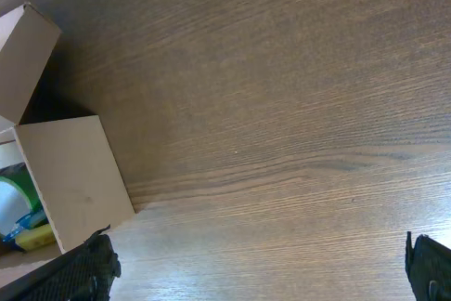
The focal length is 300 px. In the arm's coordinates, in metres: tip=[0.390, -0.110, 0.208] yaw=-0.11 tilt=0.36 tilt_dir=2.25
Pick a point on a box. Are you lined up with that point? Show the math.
Box: pixel (65, 151)
Where the gripper would land: (320, 138)
Error right in the image ≈ -0.259 m
Error up in the image ≈ -0.018 m
Image right, in the arm's axes = (cos(yaw), sin(yaw)) = (cos(-0.11), sin(-0.11)) = (0.994, -0.110)
Image up, in the arm's axes = (-sin(yaw), cos(yaw)) = (0.110, 0.994)
Move = error right * image right + error up * image up = -0.259 * (0.994, -0.110) + (-0.018) * (0.110, 0.994) = (-0.259, 0.011) m
New position = tip + move = (0.390, -0.110) + (-0.259, 0.011) = (0.131, -0.099) m
Distance to move = sqrt((-0.259)^2 + 0.011^2) = 0.259 m
Lined up (within 0.02 m)? 0.259 >= 0.02, so no
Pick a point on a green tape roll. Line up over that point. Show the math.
Green tape roll: pixel (9, 193)
Where the gripper would land: (320, 138)
Error right in the image ≈ -0.368 m
Error up in the image ≈ -0.080 m
Image right, in the arm's axes = (cos(yaw), sin(yaw)) = (cos(-0.11), sin(-0.11)) = (0.994, -0.110)
Image up, in the arm's axes = (-sin(yaw), cos(yaw)) = (0.110, 0.994)
Move = error right * image right + error up * image up = -0.368 * (0.994, -0.110) + (-0.080) * (0.110, 0.994) = (-0.375, -0.039) m
New position = tip + move = (0.390, -0.110) + (-0.375, -0.039) = (0.015, -0.149) m
Distance to move = sqrt((-0.375)^2 + (-0.039)^2) = 0.377 m
Lined up before moving (within 0.02 m)? 0.377 >= 0.02, so no
